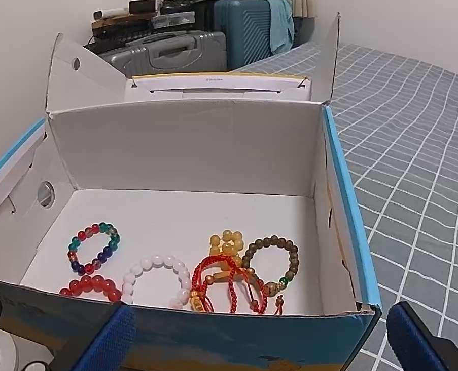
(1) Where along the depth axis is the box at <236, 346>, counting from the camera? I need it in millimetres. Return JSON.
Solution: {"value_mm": 151}
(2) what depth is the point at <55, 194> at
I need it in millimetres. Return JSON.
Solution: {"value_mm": 369}
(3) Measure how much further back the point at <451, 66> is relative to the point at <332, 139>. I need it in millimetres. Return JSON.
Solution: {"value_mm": 691}
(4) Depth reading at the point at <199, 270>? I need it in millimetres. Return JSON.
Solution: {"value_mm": 277}
